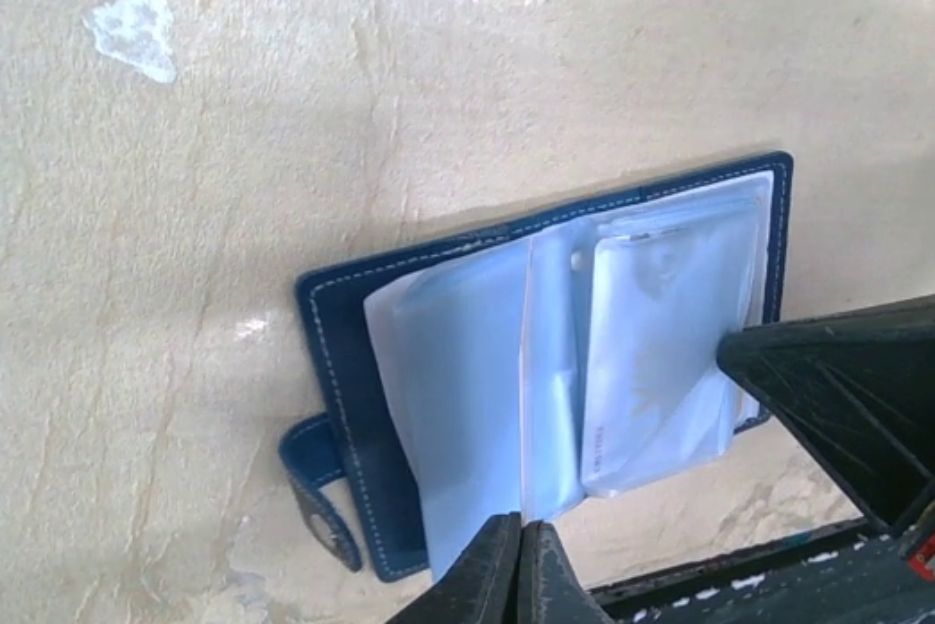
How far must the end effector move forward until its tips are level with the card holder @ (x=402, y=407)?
6.5 centimeters
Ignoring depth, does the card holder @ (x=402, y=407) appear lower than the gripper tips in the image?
No
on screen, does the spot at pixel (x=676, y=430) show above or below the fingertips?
Above
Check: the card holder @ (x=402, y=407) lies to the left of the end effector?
Yes
